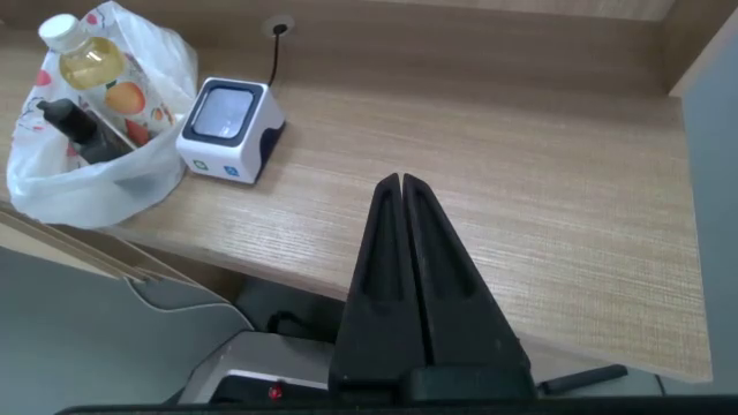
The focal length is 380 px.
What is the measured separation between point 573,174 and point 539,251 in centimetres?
11.2

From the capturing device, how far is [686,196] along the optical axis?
0.421 meters

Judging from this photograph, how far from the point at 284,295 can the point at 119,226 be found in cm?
69.8

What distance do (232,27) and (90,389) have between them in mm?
1124

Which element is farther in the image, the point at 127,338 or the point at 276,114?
the point at 127,338

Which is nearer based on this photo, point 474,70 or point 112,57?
point 112,57

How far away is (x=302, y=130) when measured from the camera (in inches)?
20.32

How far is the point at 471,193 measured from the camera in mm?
446

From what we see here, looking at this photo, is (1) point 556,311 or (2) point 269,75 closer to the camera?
(1) point 556,311

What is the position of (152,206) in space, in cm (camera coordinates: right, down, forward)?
(-27.7, 0.1, 47.9)

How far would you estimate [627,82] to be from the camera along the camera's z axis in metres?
0.501

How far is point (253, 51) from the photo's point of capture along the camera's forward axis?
2.000ft

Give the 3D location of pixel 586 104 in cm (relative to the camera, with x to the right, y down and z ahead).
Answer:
(28.3, -13.3, 49.1)

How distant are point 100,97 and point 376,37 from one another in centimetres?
38.7

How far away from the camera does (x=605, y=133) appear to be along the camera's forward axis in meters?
0.468

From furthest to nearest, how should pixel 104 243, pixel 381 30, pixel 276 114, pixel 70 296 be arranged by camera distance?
pixel 70 296
pixel 104 243
pixel 381 30
pixel 276 114

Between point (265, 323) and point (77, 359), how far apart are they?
0.614 meters

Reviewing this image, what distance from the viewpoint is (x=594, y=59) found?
1.723ft

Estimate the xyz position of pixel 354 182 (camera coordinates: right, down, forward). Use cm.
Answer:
(-1.8, -2.9, 46.7)

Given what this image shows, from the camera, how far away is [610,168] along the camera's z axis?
44.4cm

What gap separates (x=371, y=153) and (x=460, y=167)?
0.113m

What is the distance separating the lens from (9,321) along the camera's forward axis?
1.231 meters

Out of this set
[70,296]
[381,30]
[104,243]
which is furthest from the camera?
[70,296]
